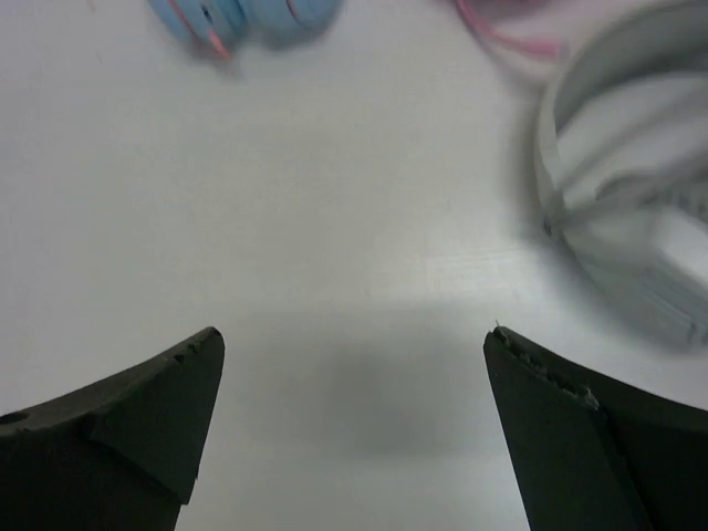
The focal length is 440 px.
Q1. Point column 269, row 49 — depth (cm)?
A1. 32.9 centimetres or so.

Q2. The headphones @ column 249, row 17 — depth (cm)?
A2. 31.7 centimetres or so.

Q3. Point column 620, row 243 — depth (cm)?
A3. 22.3 centimetres or so.

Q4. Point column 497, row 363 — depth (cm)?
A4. 13.7 centimetres or so.

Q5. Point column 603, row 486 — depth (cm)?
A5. 7.8 centimetres or so.

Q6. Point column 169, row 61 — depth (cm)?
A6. 34.3 centimetres or so.

